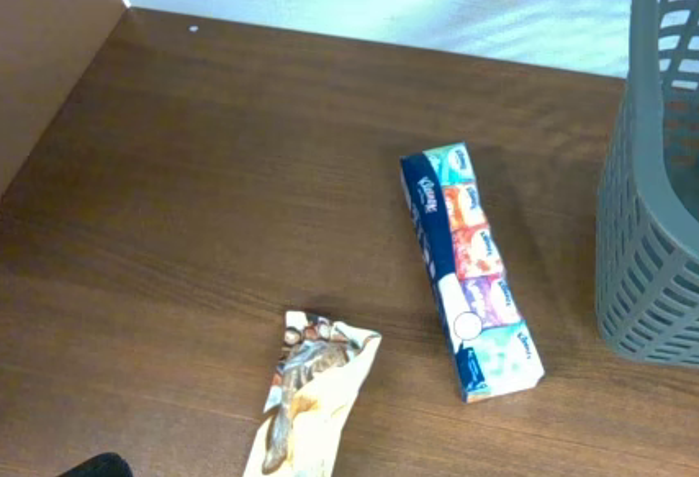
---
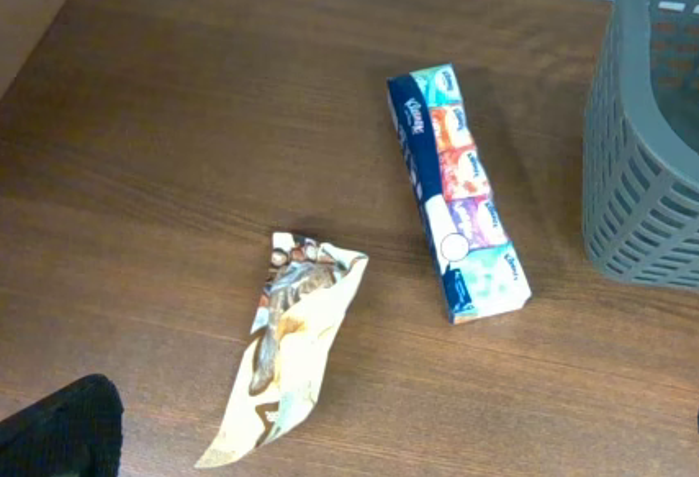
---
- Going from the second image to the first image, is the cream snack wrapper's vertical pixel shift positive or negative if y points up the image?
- negative
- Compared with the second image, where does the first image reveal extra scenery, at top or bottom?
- top
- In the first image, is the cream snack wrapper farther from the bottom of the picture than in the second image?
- no
